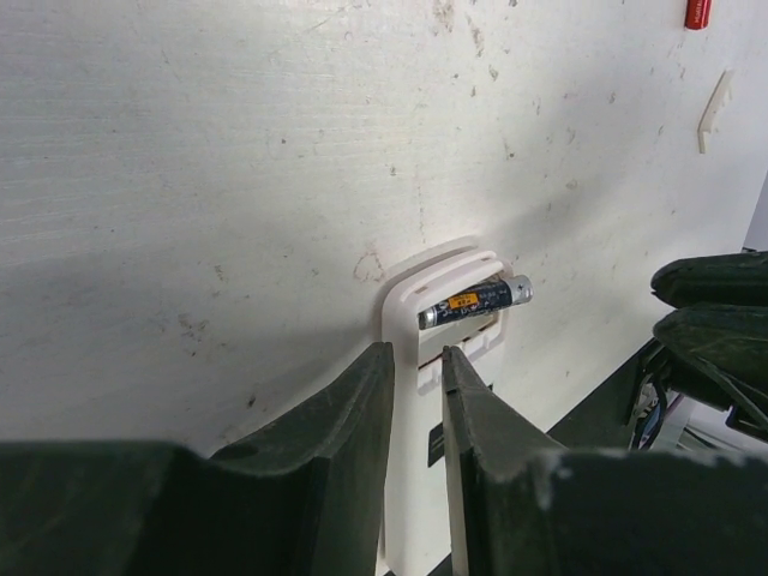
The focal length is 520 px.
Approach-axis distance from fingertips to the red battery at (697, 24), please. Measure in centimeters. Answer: 20.1
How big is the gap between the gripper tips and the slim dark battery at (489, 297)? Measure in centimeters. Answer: 3.4
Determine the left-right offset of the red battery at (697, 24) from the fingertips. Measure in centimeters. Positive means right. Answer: +14.1
